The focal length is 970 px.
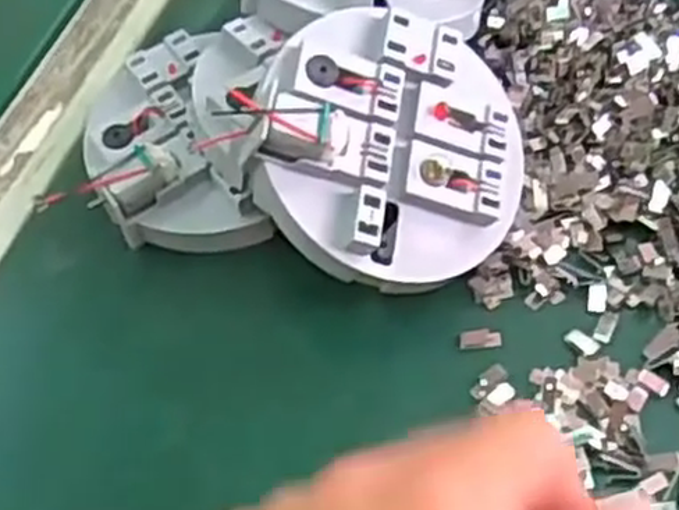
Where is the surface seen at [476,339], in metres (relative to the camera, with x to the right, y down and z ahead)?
(0.049, 0.030, 0.348)

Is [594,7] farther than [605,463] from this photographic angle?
Yes

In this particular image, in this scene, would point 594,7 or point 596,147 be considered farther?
point 594,7

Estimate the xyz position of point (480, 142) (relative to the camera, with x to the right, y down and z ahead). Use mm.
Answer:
(52, -41, 356)

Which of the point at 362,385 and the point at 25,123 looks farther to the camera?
the point at 25,123

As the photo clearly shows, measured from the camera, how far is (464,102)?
359 millimetres

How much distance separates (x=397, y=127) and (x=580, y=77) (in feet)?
0.326

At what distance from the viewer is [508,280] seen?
361mm

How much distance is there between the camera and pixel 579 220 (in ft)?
1.217

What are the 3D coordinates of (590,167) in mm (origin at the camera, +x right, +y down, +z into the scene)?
(99, -34, 379)

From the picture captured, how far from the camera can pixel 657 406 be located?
1.079 ft

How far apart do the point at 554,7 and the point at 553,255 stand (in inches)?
5.03

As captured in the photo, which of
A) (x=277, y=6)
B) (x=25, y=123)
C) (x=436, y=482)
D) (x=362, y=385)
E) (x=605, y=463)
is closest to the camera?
(x=436, y=482)

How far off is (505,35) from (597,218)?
102 mm

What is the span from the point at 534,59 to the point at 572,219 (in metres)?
0.079

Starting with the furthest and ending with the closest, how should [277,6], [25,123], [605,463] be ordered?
[25,123] > [277,6] > [605,463]

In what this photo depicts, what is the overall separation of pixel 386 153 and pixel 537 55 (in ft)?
0.361

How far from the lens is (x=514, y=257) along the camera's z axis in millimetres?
363

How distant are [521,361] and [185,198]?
5.64 inches

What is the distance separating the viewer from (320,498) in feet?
0.703

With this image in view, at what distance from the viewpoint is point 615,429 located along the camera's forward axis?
0.321m

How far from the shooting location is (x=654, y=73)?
0.391 meters

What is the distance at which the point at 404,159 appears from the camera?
1.129 feet
